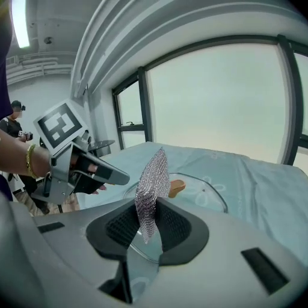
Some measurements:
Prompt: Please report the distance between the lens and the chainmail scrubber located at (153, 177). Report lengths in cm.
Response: 10.3 centimetres.

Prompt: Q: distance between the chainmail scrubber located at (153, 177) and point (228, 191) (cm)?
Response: 30.9 centimetres.

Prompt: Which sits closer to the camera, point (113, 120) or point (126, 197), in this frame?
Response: Point (126, 197).

